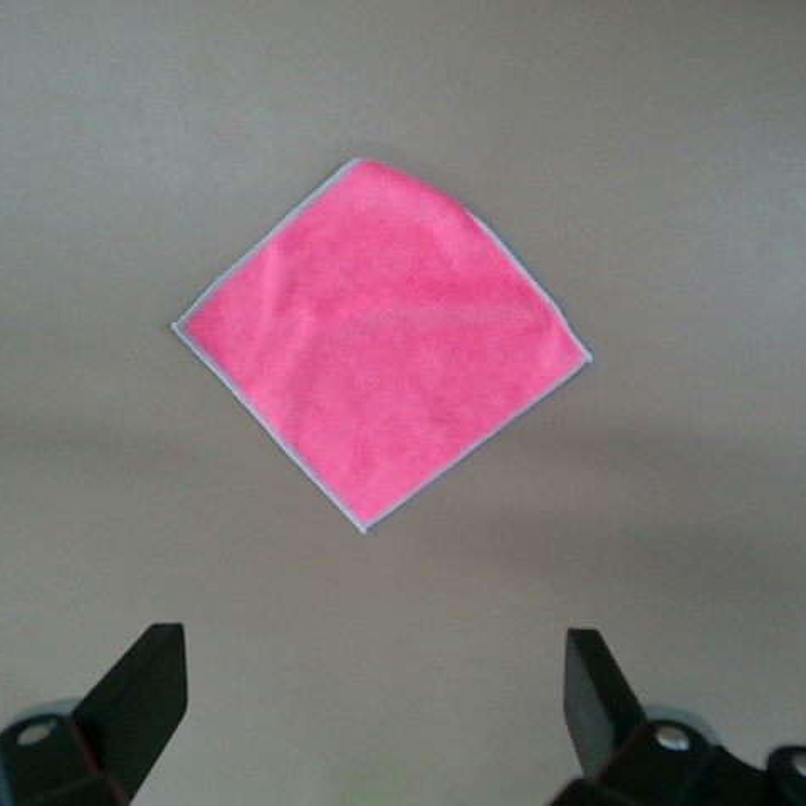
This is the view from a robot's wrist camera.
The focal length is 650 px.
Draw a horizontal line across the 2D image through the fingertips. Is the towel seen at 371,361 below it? no
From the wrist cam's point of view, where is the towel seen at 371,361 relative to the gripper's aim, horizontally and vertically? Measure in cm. 2.7 cm to the left and 5.3 cm up
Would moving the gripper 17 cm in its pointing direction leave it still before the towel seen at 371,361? yes
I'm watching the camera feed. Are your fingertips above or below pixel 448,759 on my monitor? above
